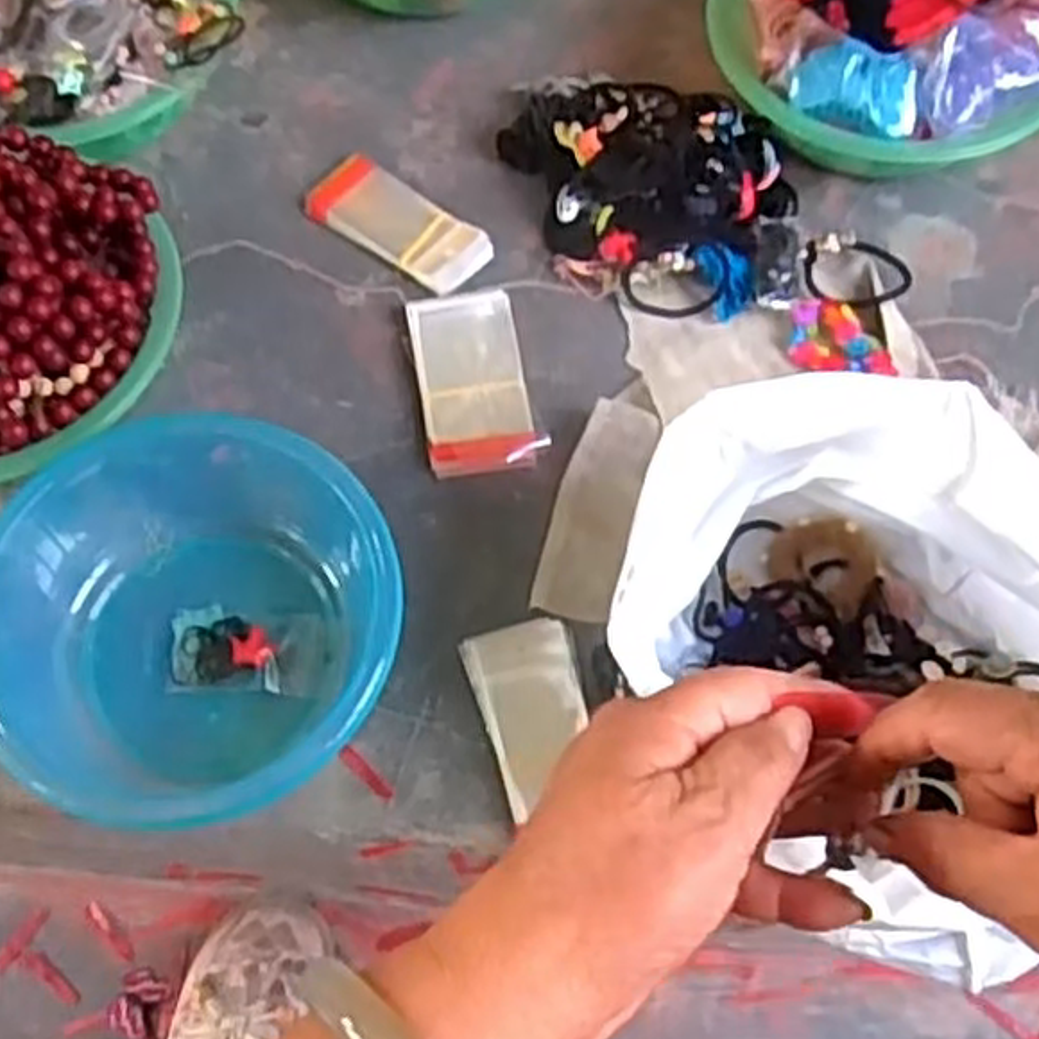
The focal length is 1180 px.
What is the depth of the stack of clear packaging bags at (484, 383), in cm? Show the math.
Endpoints: (462, 295), (492, 473)
Physical size ≈ 11.3 cm
Apparent size = √((492 - 462)² + (473 - 295)²) = 181 px
Depth = focal length × physical size / apparent size = 1180 × 11.3 / 181 = 73.7 cm
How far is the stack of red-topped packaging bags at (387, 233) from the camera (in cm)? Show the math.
Endpoints: (321, 179), (477, 275)
Physical size ≈ 12.3 cm
Apparent size = √((477 - 321)² + (275 - 179)²) = 183 px
Depth = focal length × physical size / apparent size = 1180 × 12.3 / 183 = 79.3 cm
